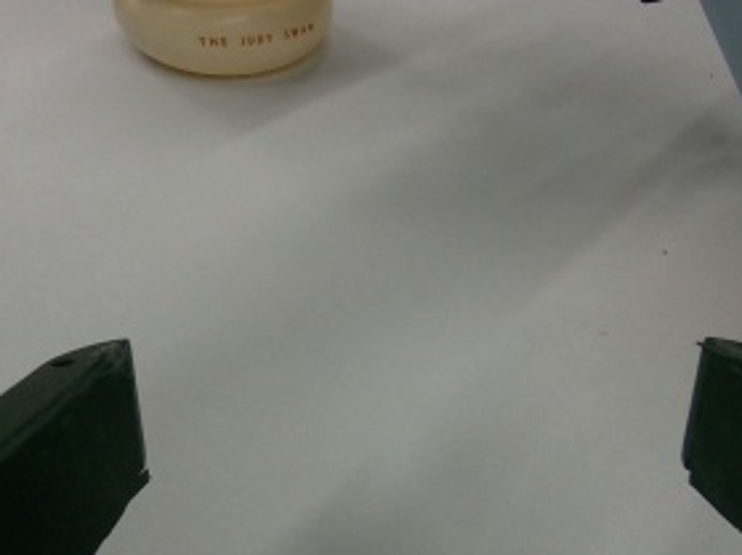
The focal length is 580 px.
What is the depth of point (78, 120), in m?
0.24
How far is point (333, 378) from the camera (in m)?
0.17
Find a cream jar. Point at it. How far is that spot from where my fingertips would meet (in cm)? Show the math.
Where the fingertips would meet: at (419, 352), depth: about 11.2 cm
Cream jar: at (208, 35), depth: about 24.4 cm
Ahead = object depth - fingertip depth = 24.4 - 11.2 = 13.2 cm
Right of the fingertips: about -7.7 cm
Down from the fingertips: about -12.7 cm
Total distance = sqrt(ahead^2 + right^2 + down^2) = sqrt(13.2^2 + (-7.7)^2 + (-12.7)^2) = 19.9 cm
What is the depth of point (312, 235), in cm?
20.5
